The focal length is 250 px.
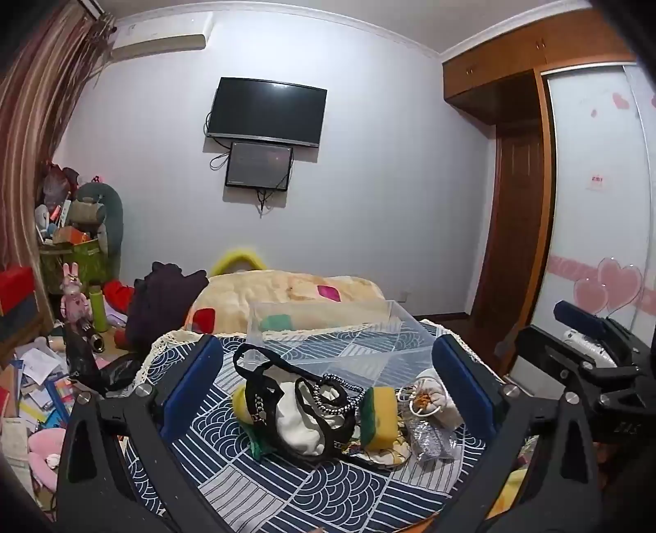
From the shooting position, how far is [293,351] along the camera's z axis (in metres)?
0.40

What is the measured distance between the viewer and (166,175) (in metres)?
1.32

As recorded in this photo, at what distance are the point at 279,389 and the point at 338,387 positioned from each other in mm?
78

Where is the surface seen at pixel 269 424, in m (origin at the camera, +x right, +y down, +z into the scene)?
(-0.055, 0.147, 0.195)

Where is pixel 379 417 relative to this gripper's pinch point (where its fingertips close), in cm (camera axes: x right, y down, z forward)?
(5.0, 11.5, 8.1)

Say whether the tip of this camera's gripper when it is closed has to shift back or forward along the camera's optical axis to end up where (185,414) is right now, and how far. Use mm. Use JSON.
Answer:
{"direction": "back", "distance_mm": 61}

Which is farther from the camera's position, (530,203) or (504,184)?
(504,184)

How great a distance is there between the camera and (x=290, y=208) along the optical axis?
5.338 feet

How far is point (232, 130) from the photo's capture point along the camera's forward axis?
4.361 feet

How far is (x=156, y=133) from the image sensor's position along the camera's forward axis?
4.002 ft

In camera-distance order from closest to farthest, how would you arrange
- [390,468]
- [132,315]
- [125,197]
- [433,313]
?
[390,468] → [132,315] → [125,197] → [433,313]

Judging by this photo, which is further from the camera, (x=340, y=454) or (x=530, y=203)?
(x=530, y=203)

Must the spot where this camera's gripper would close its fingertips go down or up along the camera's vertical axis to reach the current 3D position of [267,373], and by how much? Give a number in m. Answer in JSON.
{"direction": "down", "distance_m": 0.080}

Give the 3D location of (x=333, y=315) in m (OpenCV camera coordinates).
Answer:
(0.008, 0.090, 0.445)

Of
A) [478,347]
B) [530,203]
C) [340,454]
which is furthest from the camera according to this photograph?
[478,347]

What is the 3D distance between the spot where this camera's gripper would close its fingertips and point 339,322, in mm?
332

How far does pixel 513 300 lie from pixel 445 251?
79.2 cm

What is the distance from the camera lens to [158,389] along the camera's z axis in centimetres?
6.6

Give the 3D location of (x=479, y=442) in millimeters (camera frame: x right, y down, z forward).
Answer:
(186, 218, 210)

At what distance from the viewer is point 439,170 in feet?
6.15

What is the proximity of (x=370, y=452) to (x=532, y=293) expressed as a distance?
1414mm

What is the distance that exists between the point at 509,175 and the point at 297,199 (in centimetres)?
196.0

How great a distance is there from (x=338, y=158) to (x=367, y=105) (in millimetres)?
496

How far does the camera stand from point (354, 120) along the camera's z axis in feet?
5.20

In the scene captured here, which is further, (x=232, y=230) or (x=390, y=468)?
(x=232, y=230)

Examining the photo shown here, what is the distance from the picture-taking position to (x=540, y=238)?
102.6 cm

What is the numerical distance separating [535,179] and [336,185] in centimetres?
172.7
